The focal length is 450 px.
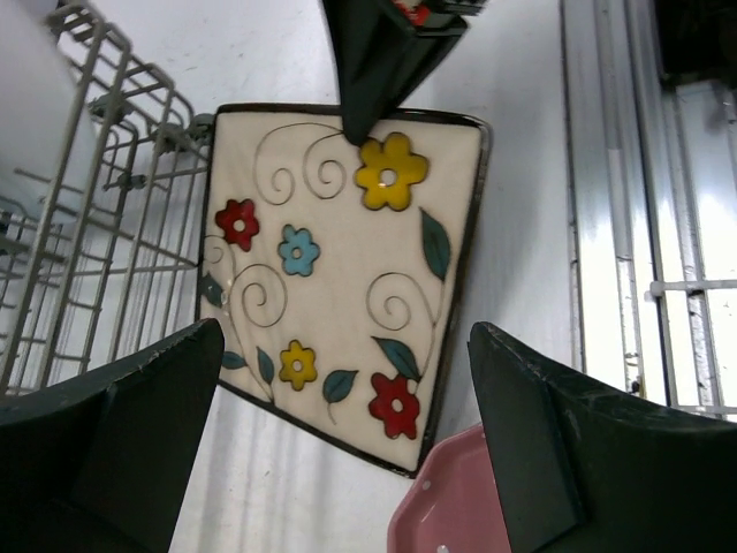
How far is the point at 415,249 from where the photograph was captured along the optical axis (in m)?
0.260

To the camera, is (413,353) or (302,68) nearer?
(413,353)

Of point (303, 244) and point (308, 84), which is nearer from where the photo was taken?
point (303, 244)

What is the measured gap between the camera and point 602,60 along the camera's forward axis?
304mm

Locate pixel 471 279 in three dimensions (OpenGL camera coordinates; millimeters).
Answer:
(73, 1, -297)

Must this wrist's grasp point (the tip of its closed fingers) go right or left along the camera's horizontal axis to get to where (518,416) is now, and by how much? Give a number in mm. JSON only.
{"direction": "right", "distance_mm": 42}

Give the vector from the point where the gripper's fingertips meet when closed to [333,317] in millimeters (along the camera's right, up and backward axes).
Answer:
(-12, -7, -148)

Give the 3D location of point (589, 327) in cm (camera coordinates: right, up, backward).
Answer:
(13.3, -2.7, -26.1)

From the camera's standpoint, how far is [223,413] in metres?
0.349

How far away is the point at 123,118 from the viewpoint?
0.405 meters

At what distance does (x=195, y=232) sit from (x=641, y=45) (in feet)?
1.228

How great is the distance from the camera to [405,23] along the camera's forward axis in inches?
8.10

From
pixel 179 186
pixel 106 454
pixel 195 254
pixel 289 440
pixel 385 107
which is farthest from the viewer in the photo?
pixel 179 186

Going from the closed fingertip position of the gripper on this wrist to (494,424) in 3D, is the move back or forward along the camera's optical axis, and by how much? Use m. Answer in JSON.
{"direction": "back", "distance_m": 0.026}

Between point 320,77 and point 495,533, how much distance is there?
0.374 m

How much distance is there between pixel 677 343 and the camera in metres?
0.241

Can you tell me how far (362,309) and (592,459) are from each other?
0.217 m

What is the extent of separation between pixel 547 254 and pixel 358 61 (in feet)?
0.524

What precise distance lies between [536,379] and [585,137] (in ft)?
0.840

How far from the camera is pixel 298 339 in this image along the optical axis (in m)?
0.313

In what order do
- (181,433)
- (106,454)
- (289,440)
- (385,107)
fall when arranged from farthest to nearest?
(289,440), (385,107), (181,433), (106,454)

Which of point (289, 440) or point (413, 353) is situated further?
point (289, 440)

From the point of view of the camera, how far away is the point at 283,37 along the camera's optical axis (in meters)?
0.442

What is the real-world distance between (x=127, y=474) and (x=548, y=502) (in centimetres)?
8.5

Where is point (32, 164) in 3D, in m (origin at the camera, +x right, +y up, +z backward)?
(-0.276, 0.098, -0.377)

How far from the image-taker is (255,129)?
32.1cm

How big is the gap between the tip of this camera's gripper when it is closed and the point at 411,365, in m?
0.128
